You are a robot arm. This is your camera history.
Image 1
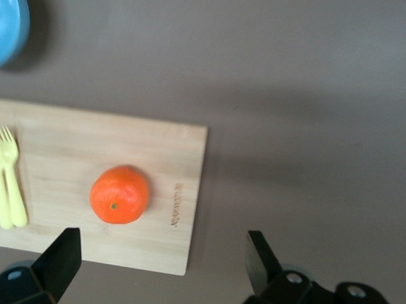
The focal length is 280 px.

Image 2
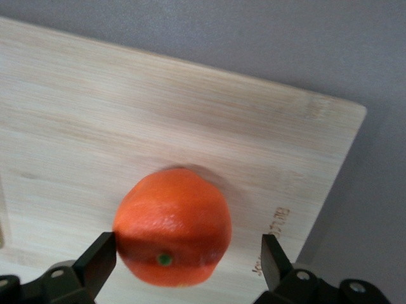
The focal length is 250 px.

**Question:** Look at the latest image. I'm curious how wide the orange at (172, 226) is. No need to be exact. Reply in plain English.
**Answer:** A grasp on the orange at (172, 226) requires a jaw opening of about 0.07m.

